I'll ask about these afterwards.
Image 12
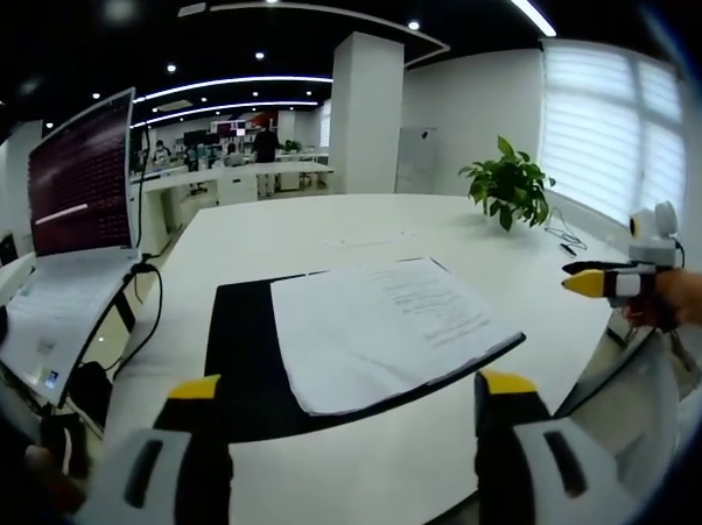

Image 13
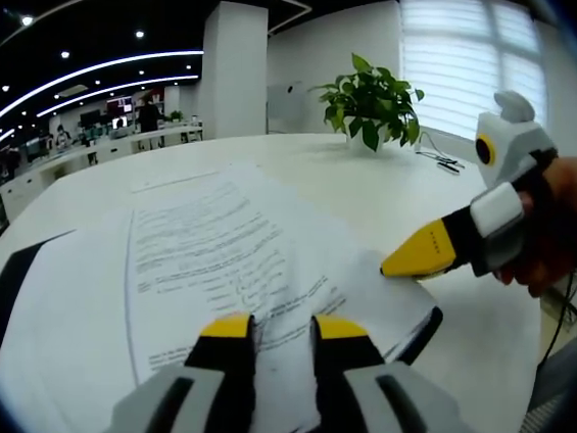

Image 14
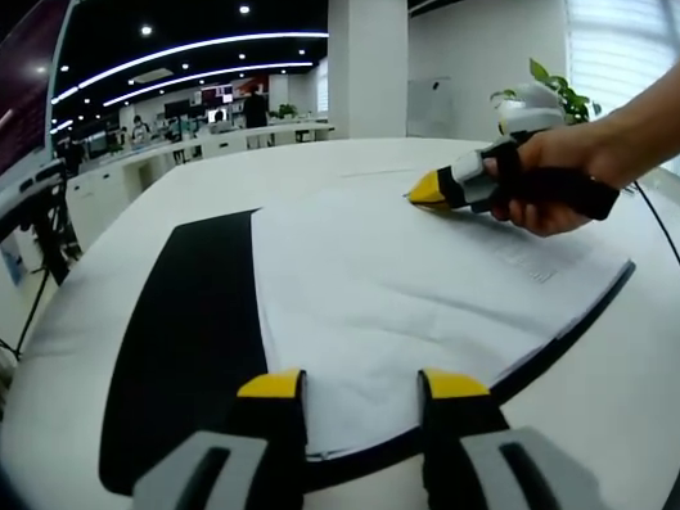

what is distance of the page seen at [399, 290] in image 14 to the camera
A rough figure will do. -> 174 mm
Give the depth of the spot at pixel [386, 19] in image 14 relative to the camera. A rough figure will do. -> 2060 mm
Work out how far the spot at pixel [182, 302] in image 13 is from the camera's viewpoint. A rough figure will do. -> 122 mm
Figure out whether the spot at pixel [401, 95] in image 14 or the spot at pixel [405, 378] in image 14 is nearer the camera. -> The spot at pixel [405, 378] in image 14
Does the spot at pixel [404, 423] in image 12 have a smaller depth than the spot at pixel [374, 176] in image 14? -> Yes
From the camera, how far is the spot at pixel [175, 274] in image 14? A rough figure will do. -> 212 mm
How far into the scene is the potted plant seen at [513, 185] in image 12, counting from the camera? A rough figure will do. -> 749 mm
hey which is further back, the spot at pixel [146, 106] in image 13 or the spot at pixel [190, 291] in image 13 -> The spot at pixel [146, 106] in image 13
